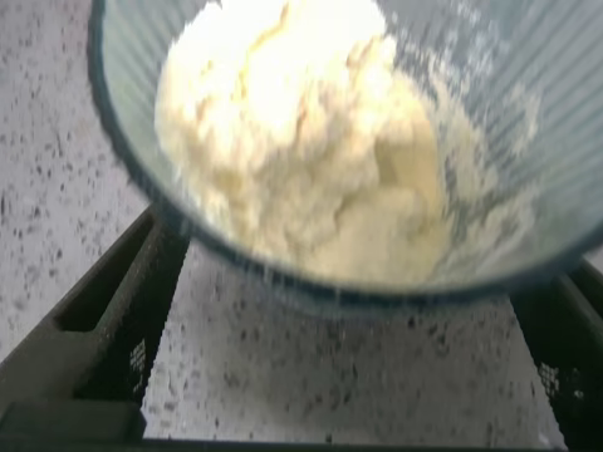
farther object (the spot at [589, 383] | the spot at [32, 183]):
spot at [32, 183]
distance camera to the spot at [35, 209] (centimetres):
16.6
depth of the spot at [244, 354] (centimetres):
14.8
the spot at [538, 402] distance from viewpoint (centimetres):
14.2
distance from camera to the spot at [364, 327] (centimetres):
15.0
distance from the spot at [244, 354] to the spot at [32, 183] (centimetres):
11.3
